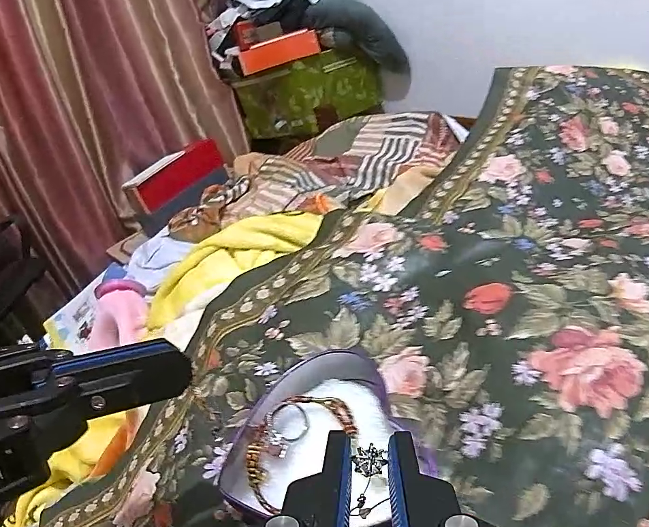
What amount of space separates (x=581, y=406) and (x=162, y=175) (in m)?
1.147

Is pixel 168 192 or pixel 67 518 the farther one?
pixel 168 192

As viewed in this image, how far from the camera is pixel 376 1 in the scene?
4.839 feet

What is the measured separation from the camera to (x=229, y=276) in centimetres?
46.6

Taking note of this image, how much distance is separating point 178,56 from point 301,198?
4.049 ft

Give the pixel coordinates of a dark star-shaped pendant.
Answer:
(369, 460)

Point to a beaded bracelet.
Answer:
(254, 457)

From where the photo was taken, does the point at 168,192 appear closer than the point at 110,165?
Yes

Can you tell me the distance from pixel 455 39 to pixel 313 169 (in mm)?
908

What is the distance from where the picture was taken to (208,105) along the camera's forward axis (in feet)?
5.585

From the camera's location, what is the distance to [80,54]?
1.354 meters

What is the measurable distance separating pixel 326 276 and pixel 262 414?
141 millimetres

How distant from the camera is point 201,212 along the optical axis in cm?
86.5

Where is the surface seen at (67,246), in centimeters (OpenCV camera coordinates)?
(-103.8, -11.4, 148.3)

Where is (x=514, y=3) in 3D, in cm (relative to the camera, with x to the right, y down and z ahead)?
(60.3, -93.1, 113.5)

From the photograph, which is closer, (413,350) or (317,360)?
(317,360)

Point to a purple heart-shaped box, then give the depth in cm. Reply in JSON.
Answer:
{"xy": [329, 364], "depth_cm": 22.3}

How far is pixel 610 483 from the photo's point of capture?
0.135m

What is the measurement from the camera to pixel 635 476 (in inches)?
5.15

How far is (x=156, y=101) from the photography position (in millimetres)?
1614
